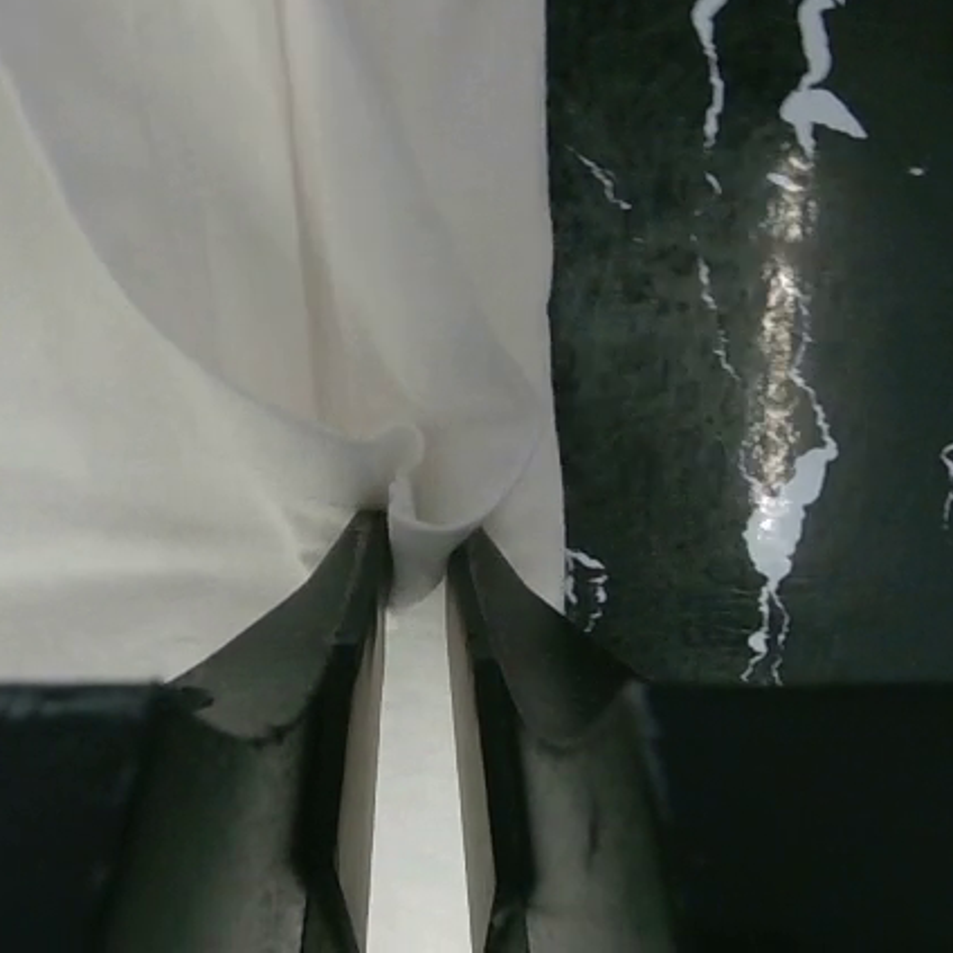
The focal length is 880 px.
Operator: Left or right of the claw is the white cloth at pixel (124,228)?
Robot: Looks like left.
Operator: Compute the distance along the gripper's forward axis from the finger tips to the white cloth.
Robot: The white cloth is 1.2 inches ahead.
